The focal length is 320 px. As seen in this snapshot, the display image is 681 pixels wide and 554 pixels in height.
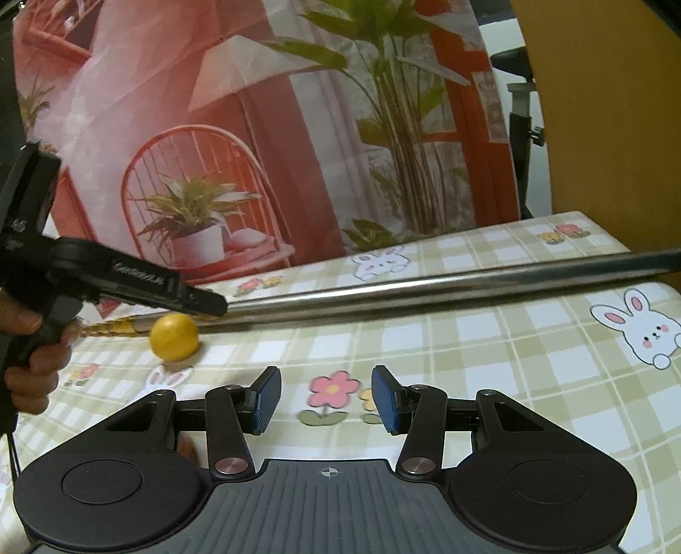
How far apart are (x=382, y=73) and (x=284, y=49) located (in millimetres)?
192

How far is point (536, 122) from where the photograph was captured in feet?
1.982

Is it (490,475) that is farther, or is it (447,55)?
(447,55)

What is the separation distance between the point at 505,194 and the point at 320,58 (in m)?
0.448

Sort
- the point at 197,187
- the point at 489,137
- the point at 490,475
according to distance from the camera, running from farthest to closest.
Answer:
the point at 197,187 → the point at 489,137 → the point at 490,475

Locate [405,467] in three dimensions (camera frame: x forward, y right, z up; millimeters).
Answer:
(57, 16, -34)

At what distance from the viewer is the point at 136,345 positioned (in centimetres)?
41.1

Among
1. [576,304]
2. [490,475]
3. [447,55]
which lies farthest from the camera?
[447,55]

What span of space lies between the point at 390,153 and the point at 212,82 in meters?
0.390

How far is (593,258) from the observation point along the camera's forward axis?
21.9 centimetres

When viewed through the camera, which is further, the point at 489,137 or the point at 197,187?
the point at 197,187

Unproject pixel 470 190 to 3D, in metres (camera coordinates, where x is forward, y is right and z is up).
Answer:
(0.560, 0.283, 0.214)

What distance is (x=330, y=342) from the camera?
0.965 feet

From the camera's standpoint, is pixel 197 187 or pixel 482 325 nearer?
pixel 482 325

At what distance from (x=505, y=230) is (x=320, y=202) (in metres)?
0.372

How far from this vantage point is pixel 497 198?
558mm

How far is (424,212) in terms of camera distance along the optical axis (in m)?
0.606

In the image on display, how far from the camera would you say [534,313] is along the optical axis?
23.0cm

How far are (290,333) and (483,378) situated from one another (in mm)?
195

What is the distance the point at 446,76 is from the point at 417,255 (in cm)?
37.6

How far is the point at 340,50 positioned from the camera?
0.458 metres

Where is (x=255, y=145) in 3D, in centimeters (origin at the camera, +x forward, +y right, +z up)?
(57.8, -14.5, 30.7)

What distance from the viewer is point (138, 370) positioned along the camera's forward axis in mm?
348
